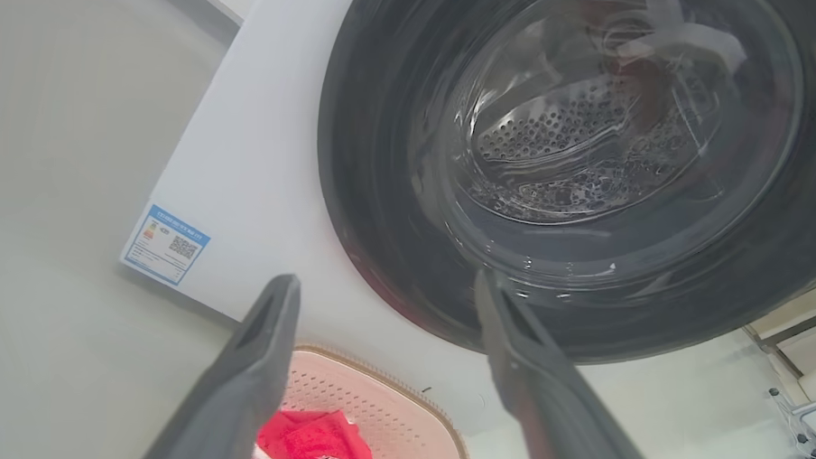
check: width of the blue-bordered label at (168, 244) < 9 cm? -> yes
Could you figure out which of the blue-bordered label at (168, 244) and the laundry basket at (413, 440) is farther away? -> the laundry basket
